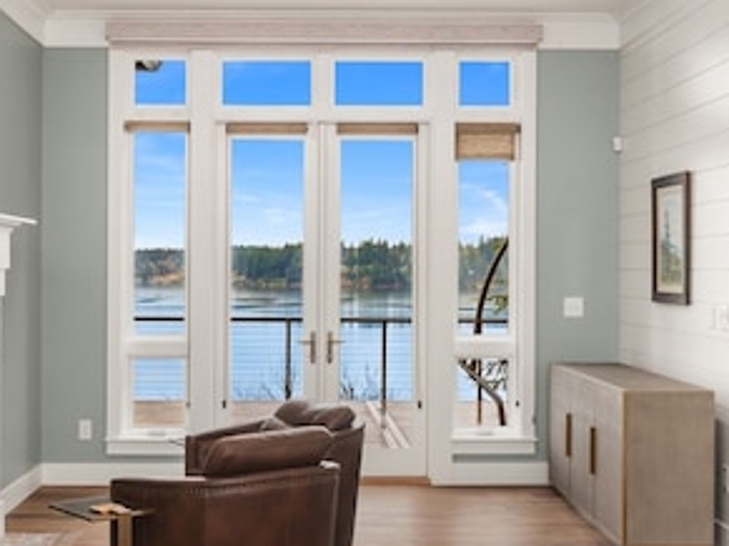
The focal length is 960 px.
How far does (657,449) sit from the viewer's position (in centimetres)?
465

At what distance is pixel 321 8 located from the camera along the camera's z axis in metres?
6.17

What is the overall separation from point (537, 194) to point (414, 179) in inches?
32.2

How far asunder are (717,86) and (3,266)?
12.1ft

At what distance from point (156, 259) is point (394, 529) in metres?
2.45

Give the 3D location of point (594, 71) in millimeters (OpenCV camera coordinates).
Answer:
(1515, -1319, 6375)

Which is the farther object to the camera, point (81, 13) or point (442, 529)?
point (81, 13)

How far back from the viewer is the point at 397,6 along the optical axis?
20.0 feet

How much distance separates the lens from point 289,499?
3.50m

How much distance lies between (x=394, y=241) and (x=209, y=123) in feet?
4.70

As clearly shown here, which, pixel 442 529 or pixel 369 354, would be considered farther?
pixel 369 354

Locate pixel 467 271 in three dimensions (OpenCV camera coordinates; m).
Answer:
(0.69, 0.00, 6.43)

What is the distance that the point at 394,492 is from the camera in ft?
19.9

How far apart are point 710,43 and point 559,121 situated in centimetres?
150

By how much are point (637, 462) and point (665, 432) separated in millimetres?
199

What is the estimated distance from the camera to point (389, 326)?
648 cm

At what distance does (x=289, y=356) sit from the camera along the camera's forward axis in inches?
253

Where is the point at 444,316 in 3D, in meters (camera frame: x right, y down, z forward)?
(0.53, 0.29, 6.32)

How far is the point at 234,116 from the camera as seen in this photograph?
637 centimetres

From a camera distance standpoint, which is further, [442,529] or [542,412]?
[542,412]

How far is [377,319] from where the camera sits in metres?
6.46
